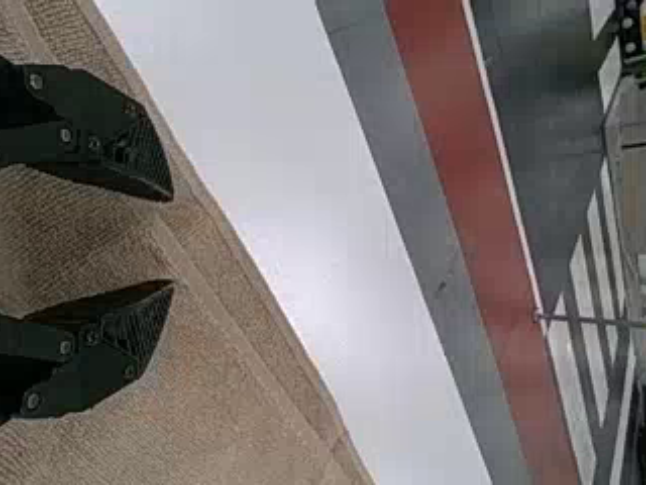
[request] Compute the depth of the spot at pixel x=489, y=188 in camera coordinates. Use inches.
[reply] The camera is 104 in from the spot at pixel x=489, y=188.
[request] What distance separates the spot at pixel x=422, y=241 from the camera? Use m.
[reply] Somewhere near 2.00 m.
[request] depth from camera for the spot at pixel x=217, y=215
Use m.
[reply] About 0.24 m from the camera.
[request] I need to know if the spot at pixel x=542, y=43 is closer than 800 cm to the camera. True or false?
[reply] True
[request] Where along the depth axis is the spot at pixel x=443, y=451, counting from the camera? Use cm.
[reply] Maybe 43 cm.
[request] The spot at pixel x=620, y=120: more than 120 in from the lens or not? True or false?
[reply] True
